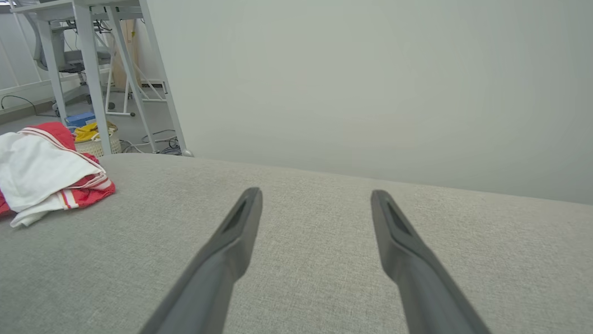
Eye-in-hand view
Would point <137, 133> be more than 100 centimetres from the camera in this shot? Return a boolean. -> true
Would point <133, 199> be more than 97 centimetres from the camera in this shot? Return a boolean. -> false
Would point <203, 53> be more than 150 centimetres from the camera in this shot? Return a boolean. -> false
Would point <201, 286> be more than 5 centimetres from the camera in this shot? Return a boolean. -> true
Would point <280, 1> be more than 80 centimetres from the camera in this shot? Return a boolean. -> false
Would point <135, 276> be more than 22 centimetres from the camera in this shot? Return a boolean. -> true
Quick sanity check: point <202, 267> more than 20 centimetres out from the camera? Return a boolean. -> false
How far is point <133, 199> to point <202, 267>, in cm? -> 38.8 centimetres
